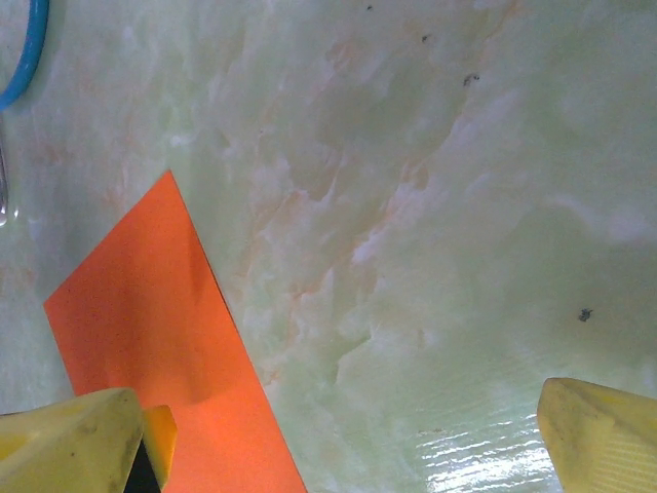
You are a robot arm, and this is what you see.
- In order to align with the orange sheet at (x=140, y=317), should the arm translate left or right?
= left
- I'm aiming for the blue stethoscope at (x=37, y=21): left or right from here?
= left
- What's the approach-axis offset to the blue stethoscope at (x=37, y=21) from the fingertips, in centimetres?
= 20.1
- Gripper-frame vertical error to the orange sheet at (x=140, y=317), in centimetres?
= 6.0 down
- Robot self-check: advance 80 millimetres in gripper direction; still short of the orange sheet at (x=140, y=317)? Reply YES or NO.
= YES
